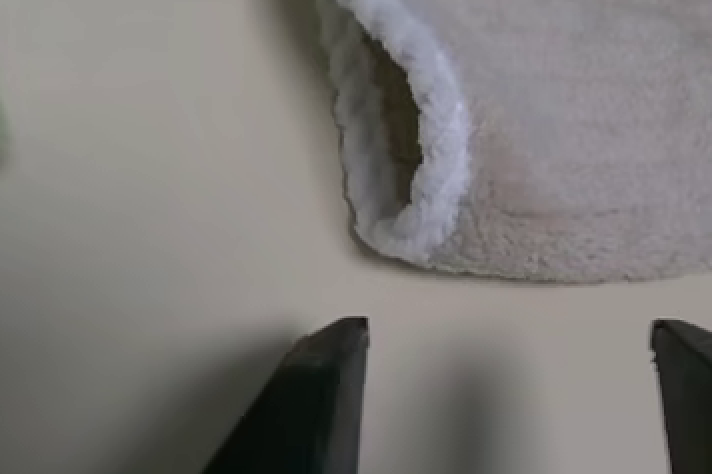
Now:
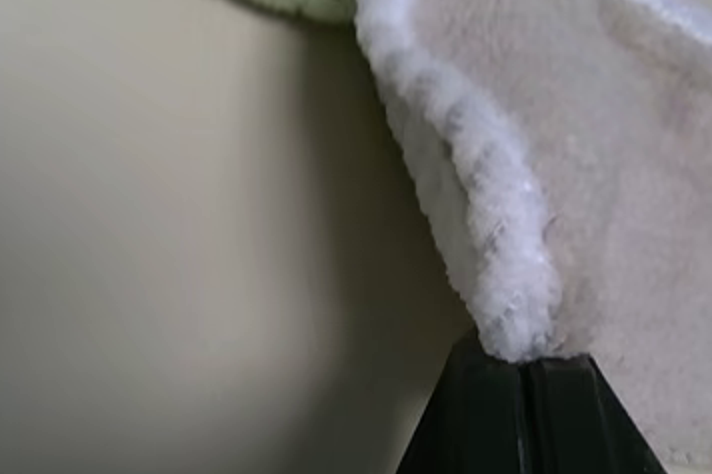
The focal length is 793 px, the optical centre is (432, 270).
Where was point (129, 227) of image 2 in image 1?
[249, 245]
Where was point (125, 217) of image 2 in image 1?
[243, 238]
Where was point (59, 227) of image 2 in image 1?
[199, 266]
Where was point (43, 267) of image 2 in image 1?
[202, 302]
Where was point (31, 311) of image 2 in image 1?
[210, 341]
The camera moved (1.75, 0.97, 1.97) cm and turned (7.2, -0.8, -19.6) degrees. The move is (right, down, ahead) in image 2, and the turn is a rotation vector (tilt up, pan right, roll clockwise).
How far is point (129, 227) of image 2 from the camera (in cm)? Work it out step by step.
Same point in image 1: (249, 245)
Lens distortion: small
With the camera's turn undone = (249, 245) rotated by (-7.2, 0.8, 19.6) degrees = (263, 285)
Disparity in x = 263 − 129 = 134 px
Pixels from centre = 263 − 432 = -169 px
Depth = (focal length × move right − pixels from centre × move ahead) ÷ disparity = (793 × 1.75 − (-169) × 1.97) ÷ 134 = (1387.75 − (-332.93)) ÷ 134 = 1720.68 ÷ 134 = 12.8 cm
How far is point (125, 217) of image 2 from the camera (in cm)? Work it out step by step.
Same point in image 1: (243, 238)
Lens distortion: small
With the camera's turn undone = (243, 238) rotated by (-7.2, 0.8, 19.6) degrees = (260, 276)
Disparity in x = 260 − 125 = 135 px
Pixels from centre = 260 − 432 = -172 px
Depth = (focal length × move right − pixels from centre × move ahead) ÷ disparity = (793 × 1.75 − (-172) × 1.97) ÷ 135 = (1387.75 − (-338.84)) ÷ 135 = 1726.59 ÷ 135 = 12.8 cm
